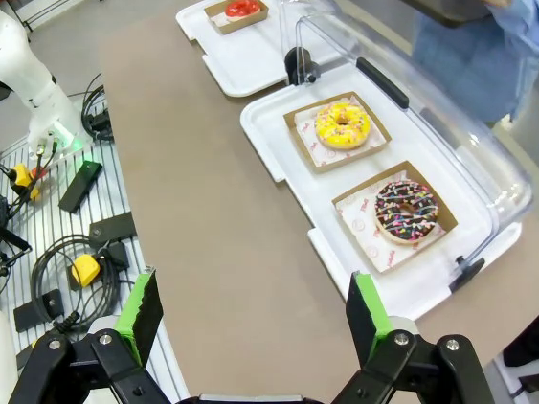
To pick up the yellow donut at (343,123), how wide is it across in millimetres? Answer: 92
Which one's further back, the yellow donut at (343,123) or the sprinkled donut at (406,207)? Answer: yellow donut
